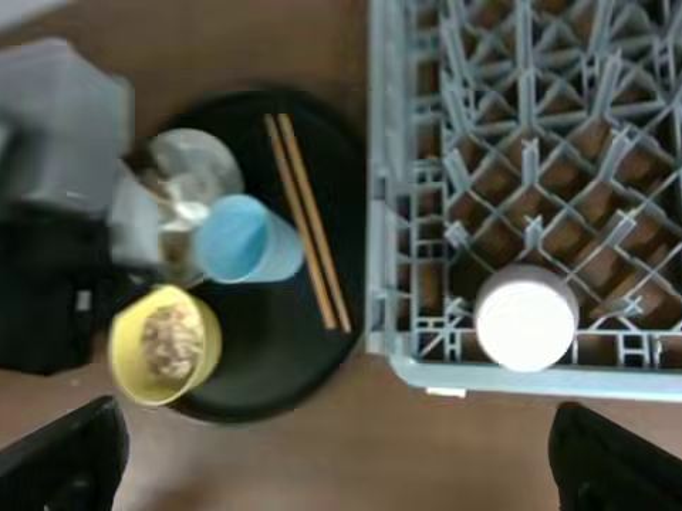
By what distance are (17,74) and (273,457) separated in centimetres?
52.3

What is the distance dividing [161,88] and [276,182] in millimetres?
233

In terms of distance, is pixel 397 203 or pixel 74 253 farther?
pixel 74 253

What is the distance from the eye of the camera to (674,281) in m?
0.342

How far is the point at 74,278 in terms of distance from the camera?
0.545m

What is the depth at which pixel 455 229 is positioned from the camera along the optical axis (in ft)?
1.060

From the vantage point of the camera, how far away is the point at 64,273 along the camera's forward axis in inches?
21.08

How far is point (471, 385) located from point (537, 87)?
0.258 m

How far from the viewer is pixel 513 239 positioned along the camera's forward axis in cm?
39.1

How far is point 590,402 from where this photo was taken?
0.358m

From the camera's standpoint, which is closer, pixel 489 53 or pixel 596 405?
pixel 596 405

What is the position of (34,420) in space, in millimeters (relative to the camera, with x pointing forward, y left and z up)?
(581, 392, -212)

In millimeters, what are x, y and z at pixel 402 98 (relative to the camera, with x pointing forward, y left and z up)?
(401, -54, 137)

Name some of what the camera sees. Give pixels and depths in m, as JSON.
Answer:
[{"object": "pale pink cup", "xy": [524, 320], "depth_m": 0.286}]

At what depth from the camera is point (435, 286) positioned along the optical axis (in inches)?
16.07

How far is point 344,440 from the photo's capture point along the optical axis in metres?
0.426

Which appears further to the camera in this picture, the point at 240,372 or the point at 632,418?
the point at 240,372

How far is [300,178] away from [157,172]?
19.6 centimetres
